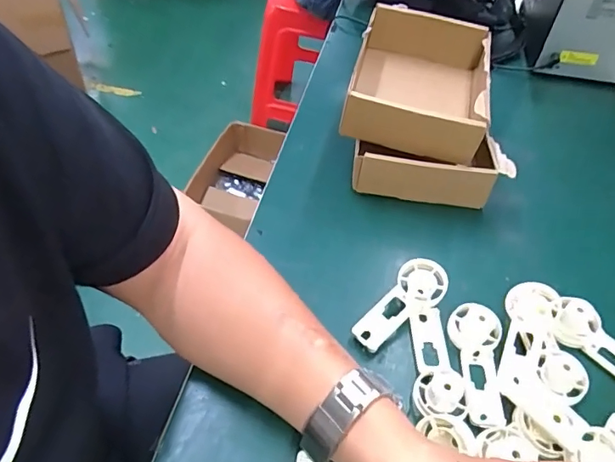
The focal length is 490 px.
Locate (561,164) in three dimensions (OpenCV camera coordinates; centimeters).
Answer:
(28.7, -7.6, 55.9)

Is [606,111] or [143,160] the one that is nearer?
[143,160]

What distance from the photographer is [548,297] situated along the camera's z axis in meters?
0.403

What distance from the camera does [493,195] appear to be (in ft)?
1.675

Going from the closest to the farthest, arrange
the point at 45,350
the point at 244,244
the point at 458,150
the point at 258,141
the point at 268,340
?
the point at 45,350
the point at 268,340
the point at 244,244
the point at 458,150
the point at 258,141

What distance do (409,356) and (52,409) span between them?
10.22 inches

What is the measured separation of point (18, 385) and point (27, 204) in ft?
0.309

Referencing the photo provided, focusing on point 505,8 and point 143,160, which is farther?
point 505,8

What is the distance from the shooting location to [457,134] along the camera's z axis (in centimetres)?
44.4

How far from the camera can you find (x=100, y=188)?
0.945ft

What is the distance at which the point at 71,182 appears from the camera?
0.877 feet

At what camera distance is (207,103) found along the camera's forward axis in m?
1.730

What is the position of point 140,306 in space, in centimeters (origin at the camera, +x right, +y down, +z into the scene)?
(-13.1, 5.9, 38.4)

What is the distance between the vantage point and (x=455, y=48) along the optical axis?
54.6 cm

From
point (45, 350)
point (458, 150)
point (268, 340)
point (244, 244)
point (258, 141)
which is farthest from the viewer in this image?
point (258, 141)

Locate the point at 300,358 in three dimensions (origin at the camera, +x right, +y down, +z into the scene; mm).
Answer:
(-5, 81, 319)

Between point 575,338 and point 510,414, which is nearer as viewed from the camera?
point 510,414

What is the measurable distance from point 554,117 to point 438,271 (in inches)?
13.13

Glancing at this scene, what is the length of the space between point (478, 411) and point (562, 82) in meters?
0.491

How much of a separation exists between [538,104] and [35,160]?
0.601 meters

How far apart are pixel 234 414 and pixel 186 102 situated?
1.636 meters

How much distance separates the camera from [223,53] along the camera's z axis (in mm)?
1667

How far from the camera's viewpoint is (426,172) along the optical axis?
1.505 feet
